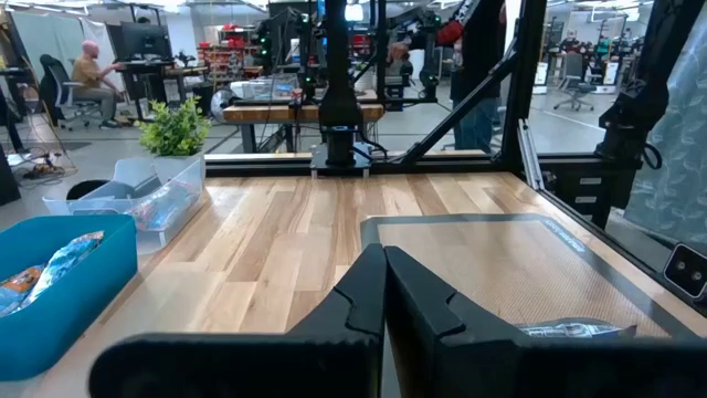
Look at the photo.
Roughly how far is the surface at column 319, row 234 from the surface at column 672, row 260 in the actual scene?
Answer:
16.5 inches.
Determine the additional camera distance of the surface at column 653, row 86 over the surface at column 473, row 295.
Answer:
11.7 inches.
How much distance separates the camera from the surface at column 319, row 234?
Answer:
20.7 inches.
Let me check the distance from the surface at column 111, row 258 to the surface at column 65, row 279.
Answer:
2.7 inches.
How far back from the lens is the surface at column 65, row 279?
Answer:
12.4 inches.
